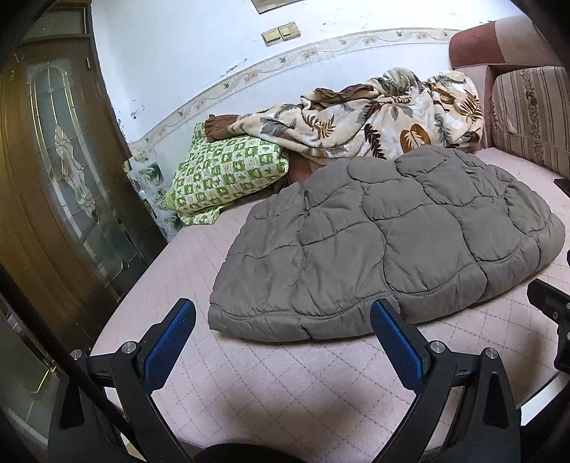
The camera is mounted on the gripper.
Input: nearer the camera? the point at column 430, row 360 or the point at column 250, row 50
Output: It looks like the point at column 430, row 360 is nearer.
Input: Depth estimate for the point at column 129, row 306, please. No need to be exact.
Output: It's roughly 0.48 m from the lens.
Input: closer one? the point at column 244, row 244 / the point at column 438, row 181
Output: Pretty sure it's the point at column 438, row 181.
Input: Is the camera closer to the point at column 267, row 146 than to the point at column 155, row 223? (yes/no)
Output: Yes
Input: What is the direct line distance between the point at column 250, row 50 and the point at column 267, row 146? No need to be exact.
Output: Straight line: 0.61 m.
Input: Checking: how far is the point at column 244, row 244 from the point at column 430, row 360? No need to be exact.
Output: About 0.31 m, straight-line.
